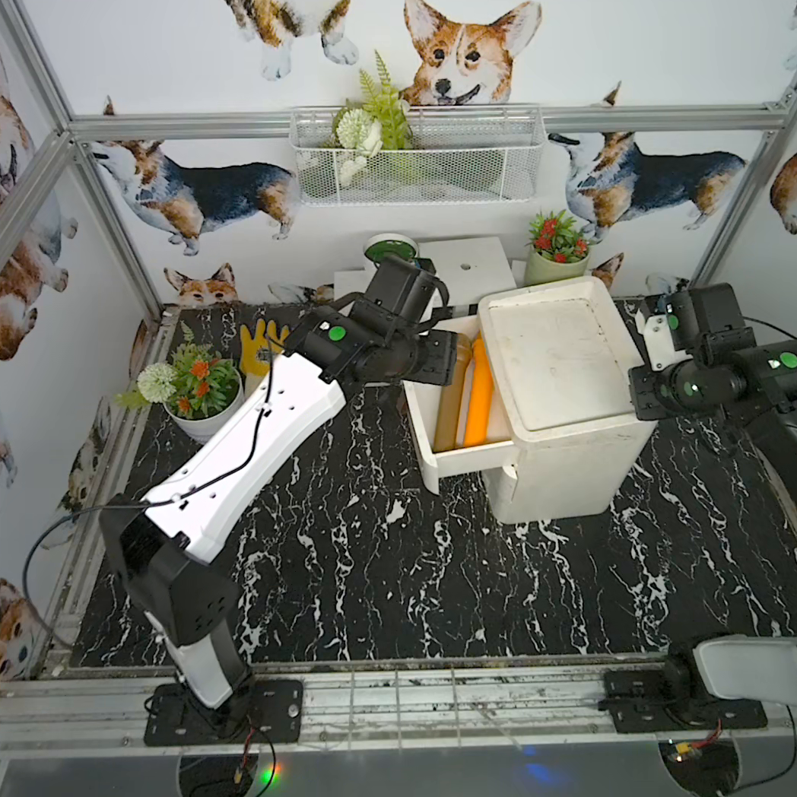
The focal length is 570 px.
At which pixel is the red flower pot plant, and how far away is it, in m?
(557, 247), 0.947 m
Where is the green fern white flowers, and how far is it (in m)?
(379, 118), 0.826 m
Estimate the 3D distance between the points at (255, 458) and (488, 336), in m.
0.482
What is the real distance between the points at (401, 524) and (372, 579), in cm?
9.9
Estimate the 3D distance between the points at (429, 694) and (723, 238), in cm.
98.6
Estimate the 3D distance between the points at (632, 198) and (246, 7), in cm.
74.8
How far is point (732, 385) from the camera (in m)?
0.500
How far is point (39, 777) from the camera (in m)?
0.717
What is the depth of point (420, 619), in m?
0.830
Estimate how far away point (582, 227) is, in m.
1.140
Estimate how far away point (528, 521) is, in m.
0.925
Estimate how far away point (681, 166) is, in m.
1.040
